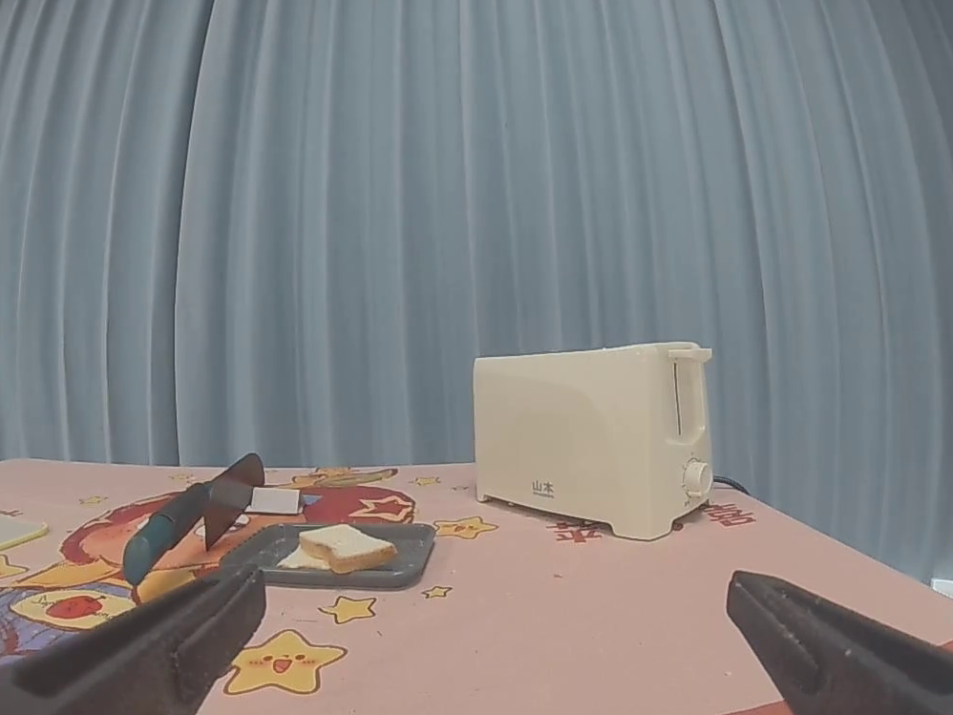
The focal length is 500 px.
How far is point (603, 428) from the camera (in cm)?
40.6
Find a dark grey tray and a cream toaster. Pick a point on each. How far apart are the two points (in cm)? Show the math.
Dark grey tray: pixel (414, 549), depth: about 38.0 cm
Cream toaster: pixel (592, 432), depth: about 41.2 cm
Gap in the image plane: about 17.3 cm
Depth gap = 41.2 - 38.0 = 3.2 cm
Total distance = sqrt(gap in the image plane^2 + depth gap^2) = sqrt(17.3^2 + 3.2^2) = 17.6 cm
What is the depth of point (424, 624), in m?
0.269
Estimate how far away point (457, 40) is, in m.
1.293
